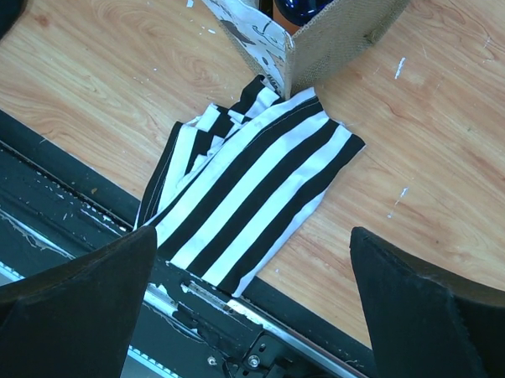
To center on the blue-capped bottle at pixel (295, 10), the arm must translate right.
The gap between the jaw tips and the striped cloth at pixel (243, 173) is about 8.6 in.
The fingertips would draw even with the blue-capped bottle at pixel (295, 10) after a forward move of 7.1 in.
